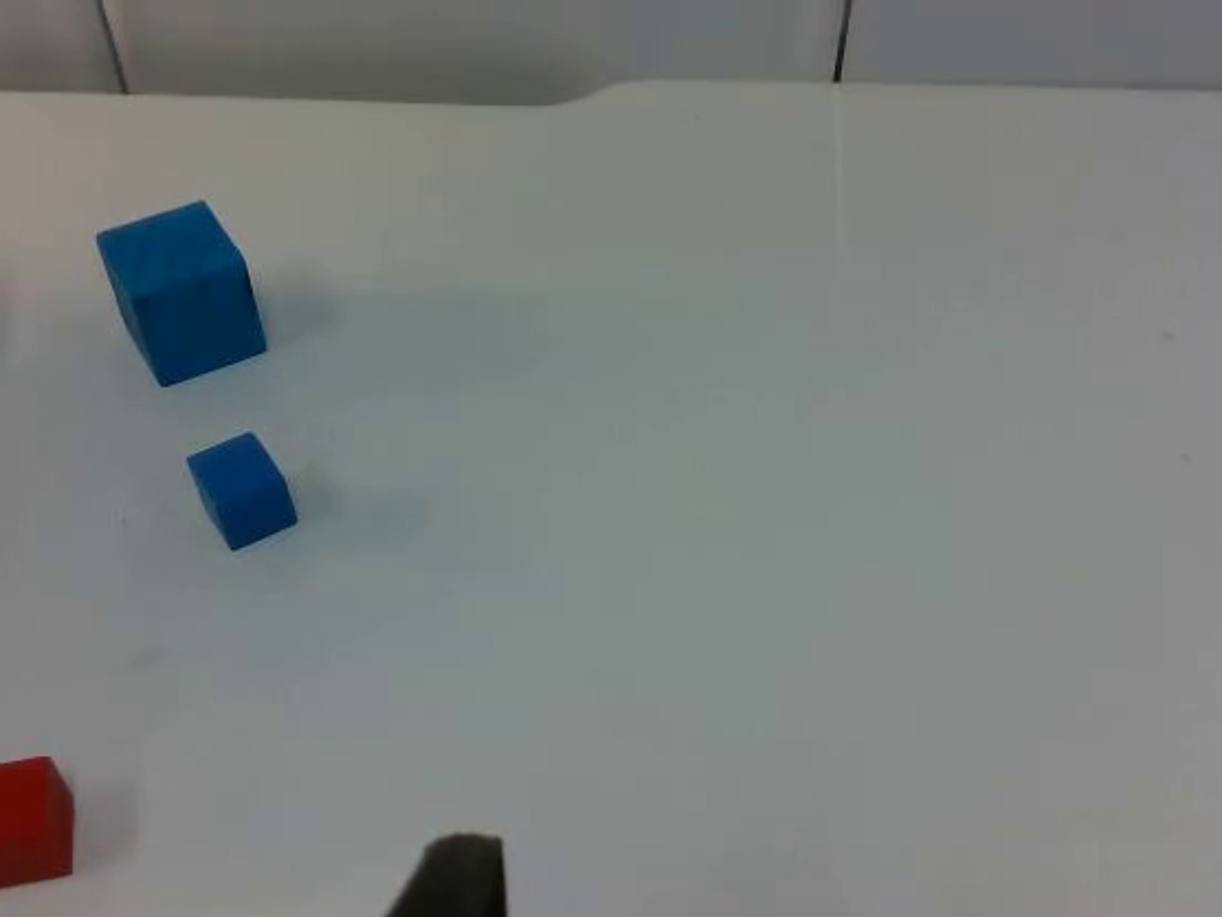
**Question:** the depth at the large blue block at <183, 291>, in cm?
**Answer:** Around 54.9 cm.

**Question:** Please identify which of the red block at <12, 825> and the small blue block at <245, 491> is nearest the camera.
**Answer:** The red block is in front.

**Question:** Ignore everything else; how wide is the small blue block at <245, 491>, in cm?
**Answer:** That'd be about 3.2 cm.

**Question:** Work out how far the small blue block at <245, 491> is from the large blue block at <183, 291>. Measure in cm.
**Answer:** Close to 10.0 cm.

